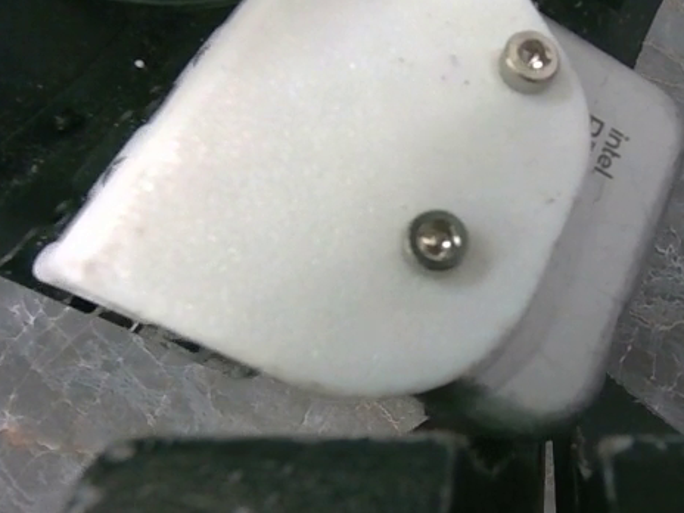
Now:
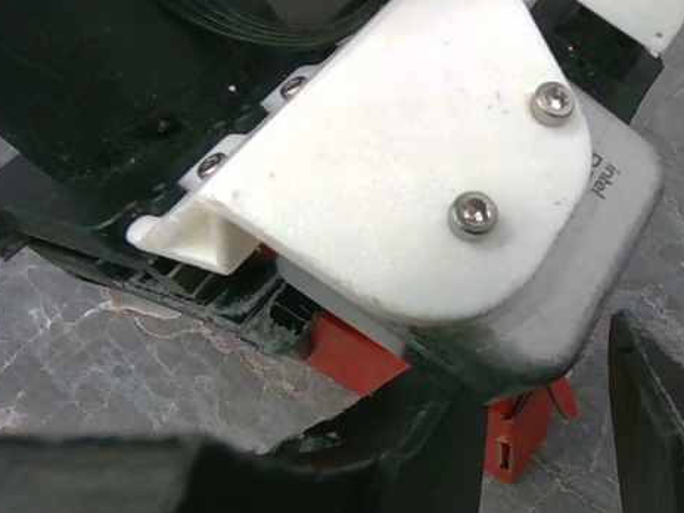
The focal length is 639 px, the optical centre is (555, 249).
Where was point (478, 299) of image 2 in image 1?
moved
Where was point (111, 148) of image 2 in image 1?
moved
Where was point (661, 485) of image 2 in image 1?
on the gripper
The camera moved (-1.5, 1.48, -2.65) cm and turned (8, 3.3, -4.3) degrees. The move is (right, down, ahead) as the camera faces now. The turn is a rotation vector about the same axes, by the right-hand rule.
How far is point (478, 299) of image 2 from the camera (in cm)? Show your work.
In image 1: it moved, so can't triangulate
Depth by eye: about 7.1 cm
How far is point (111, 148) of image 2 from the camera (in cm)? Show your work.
In image 1: it moved, so can't triangulate
Depth by eye: about 11.3 cm
